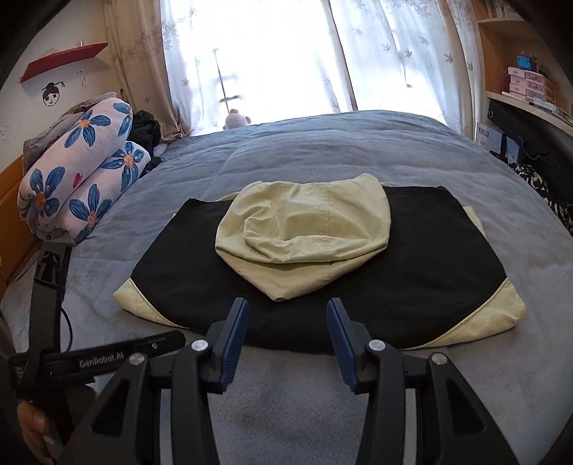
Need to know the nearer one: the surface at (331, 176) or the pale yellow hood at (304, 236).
pale yellow hood at (304, 236)
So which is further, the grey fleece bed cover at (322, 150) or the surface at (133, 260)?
grey fleece bed cover at (322, 150)
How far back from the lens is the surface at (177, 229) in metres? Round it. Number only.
0.39
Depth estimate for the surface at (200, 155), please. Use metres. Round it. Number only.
0.76
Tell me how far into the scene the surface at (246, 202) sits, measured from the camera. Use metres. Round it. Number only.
0.37
